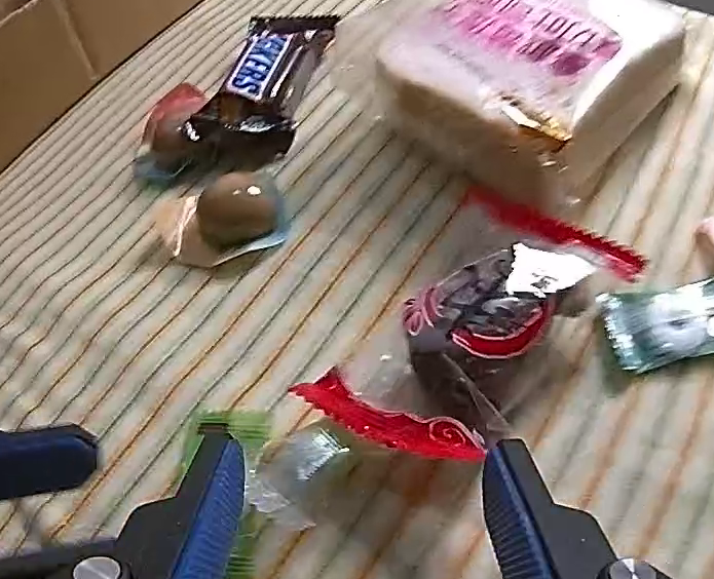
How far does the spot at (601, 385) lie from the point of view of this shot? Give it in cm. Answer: 15.9 cm
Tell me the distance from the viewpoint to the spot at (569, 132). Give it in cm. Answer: 17.2 cm
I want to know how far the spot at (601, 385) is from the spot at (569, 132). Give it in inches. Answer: 2.8 in
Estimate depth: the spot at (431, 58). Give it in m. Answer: 0.199 m
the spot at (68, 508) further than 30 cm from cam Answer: Nope
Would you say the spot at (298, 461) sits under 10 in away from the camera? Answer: Yep
